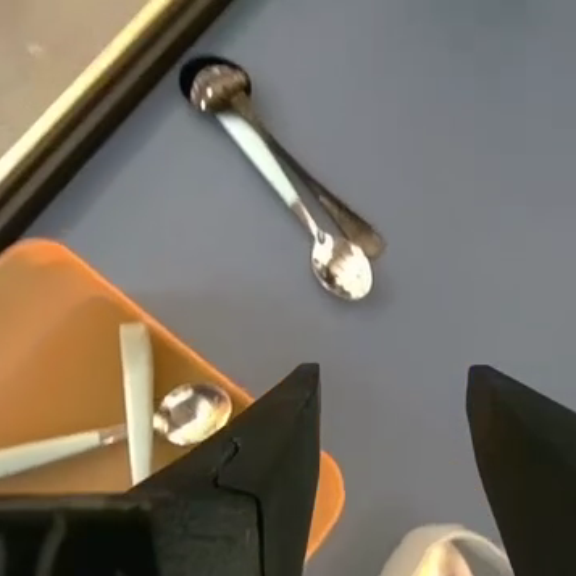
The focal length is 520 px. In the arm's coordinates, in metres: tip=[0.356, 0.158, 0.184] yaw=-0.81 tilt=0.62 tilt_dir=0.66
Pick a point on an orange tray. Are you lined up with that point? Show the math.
Orange tray: pixel (2, 379)
Spot straight below the gripper: (345, 419)
Offset right in the picture ≈ -0.184 m
Offset up in the picture ≈ 0.019 m
Picture right, in the arm's axes = (cos(yaw), sin(yaw)) = (cos(-0.81), sin(-0.81)) = (0.689, -0.724)
Picture up, in the arm's axes = (-sin(yaw), cos(yaw)) = (0.724, 0.689)
Move = offset right * picture right + offset up * picture up = -0.184 * (0.689, -0.724) + 0.019 * (0.724, 0.689) = (-0.113, 0.146) m
Goal = tip + move = (0.356, 0.158) + (-0.113, 0.146) = (0.243, 0.304) m
Distance to move = sqrt((-0.113)^2 + 0.146^2) = 0.185 m
Lined up (within 0.02 m)? 0.185 >= 0.02, so no
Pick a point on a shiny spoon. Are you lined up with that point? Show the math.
Shiny spoon: pixel (192, 413)
Spot straight below the gripper: (345, 419)
Offset right in the picture ≈ -0.080 m
Offset up in the picture ≈ 0.002 m
Picture right, in the arm's axes = (cos(yaw), sin(yaw)) = (cos(-0.81), sin(-0.81)) = (0.689, -0.724)
Picture up, in the arm's axes = (-sin(yaw), cos(yaw)) = (0.724, 0.689)
Move = offset right * picture right + offset up * picture up = -0.080 * (0.689, -0.724) + 0.002 * (0.724, 0.689) = (-0.054, 0.059) m
Goal = tip + move = (0.356, 0.158) + (-0.054, 0.059) = (0.302, 0.217) m
Distance to move = sqrt((-0.054)^2 + 0.059^2) = 0.080 m
Lined up (within 0.02 m)? 0.080 >= 0.02, so no
